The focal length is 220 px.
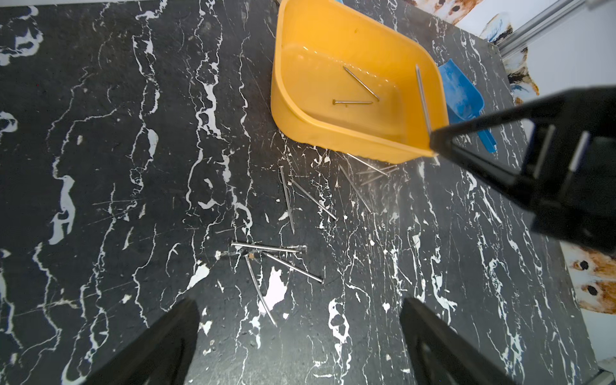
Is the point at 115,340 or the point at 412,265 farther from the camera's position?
the point at 412,265

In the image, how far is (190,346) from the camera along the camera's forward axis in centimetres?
8.9

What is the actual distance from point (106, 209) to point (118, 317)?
83mm

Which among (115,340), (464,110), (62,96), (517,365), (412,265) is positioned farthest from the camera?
(464,110)

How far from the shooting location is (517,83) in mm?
566

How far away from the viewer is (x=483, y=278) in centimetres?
34.2

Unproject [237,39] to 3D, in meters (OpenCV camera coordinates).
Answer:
(-0.079, -0.174, 0.269)

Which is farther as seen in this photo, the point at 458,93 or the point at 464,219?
the point at 458,93

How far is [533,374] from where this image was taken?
334 millimetres

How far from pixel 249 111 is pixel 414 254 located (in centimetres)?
28.1

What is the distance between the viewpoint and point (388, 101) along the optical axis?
0.34 metres

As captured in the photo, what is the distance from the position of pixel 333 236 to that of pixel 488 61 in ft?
1.98

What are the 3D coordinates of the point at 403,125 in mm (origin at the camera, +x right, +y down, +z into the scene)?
(162, -93, 341)

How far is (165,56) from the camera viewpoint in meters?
0.23

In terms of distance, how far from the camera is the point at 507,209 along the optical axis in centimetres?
40.8

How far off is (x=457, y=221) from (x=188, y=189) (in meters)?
0.39

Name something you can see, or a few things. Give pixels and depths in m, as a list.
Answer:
- black marbled tabletop [100,167]: 0.188 m
- blue dustpan [461,97]: 0.430 m

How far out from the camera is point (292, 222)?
24.0 centimetres
